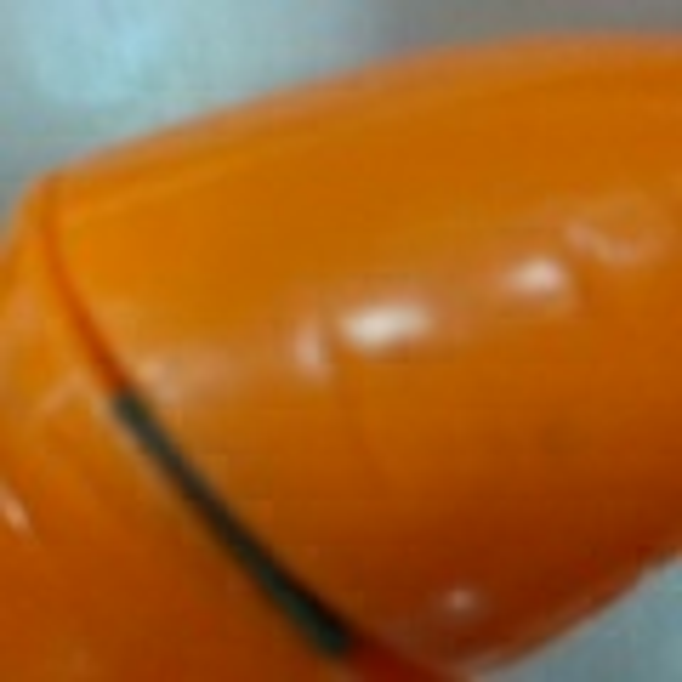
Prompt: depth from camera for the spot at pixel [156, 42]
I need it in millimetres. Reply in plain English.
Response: It's 70 mm away.

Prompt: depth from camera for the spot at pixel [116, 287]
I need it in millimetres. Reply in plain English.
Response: It's 39 mm away.

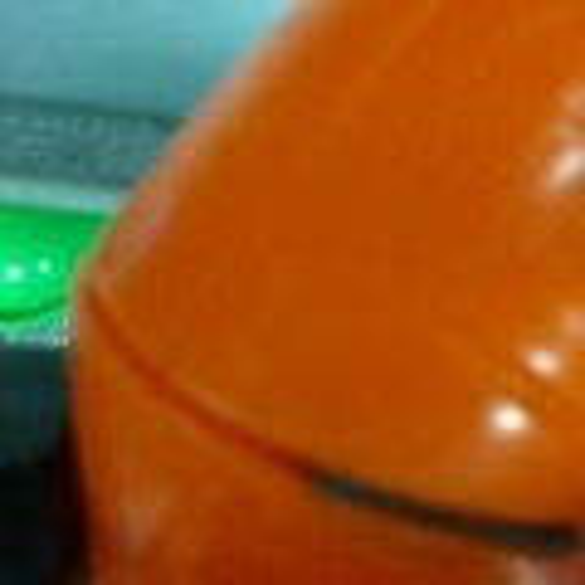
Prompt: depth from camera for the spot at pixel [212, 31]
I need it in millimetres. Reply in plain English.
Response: It's 223 mm away.

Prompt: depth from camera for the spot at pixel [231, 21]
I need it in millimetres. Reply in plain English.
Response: It's 221 mm away.

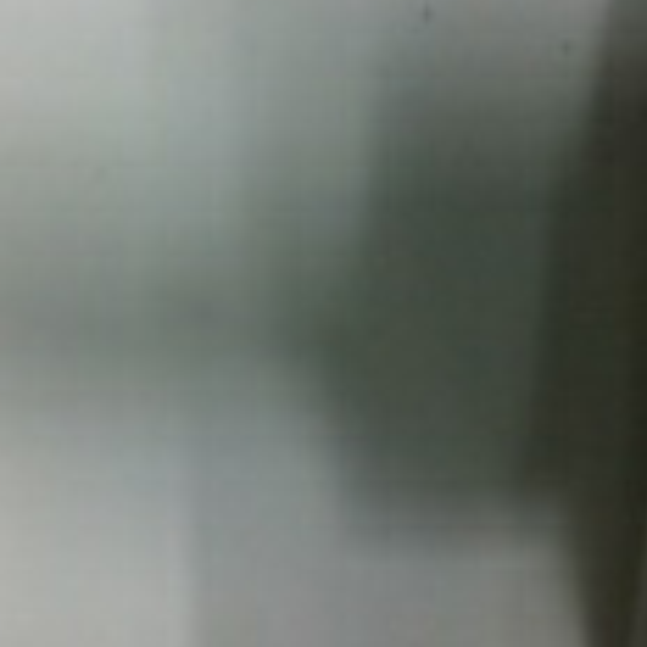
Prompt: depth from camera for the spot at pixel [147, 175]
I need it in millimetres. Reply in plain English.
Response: It's 171 mm away.

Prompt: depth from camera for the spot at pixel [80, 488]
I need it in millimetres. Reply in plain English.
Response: It's 182 mm away.

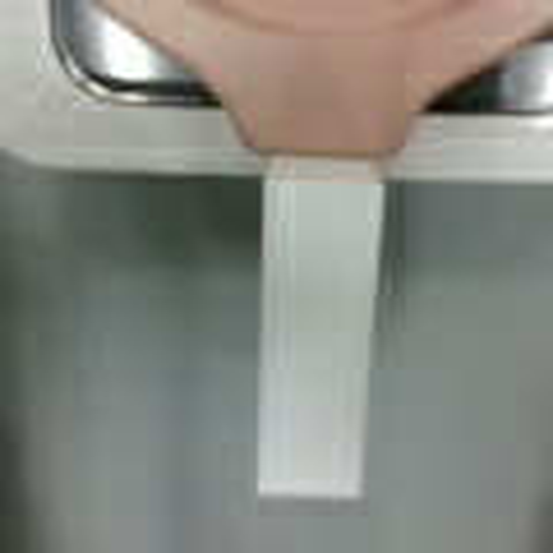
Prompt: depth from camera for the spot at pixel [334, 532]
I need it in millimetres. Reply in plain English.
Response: It's 220 mm away.

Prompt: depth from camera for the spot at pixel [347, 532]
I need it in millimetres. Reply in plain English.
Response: It's 219 mm away.

